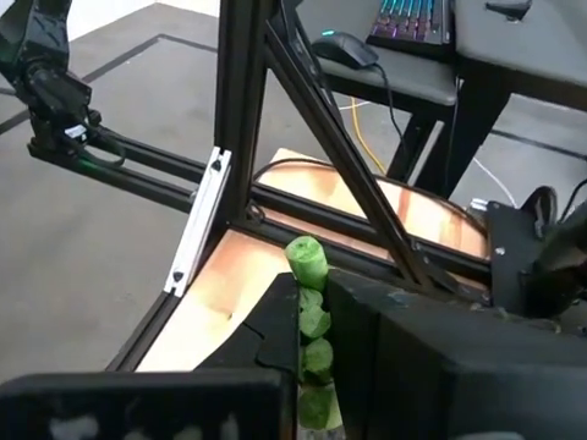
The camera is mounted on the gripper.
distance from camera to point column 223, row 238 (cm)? 45.1 cm
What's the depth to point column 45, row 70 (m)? 0.402 m
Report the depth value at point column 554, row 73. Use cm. 61.3 cm
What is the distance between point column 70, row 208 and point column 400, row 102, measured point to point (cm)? 136.6 cm
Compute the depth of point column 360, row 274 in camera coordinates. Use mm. 439 mm
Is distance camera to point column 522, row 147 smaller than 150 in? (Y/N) Y
